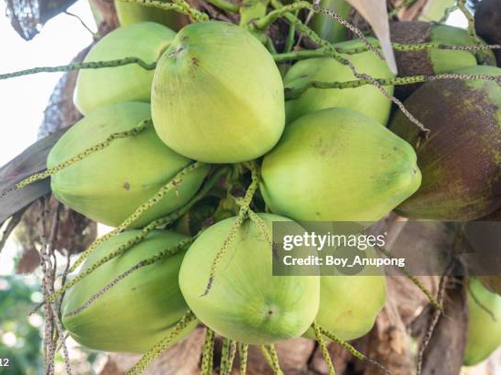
- sensor-to-green coconut seen at (120, 167) distance: 4.3 ft
- range to the coconut stem seen at (138, 237): 4.3 ft
- measured depth of the point at (465, 198): 4.4 ft
- proximity winner the point at (479, 86) vs the point at (73, 228): the point at (479, 86)
- the coconut stem seen at (138, 237)–the fruit stem seen at (345, 61) distance: 1.1 ft
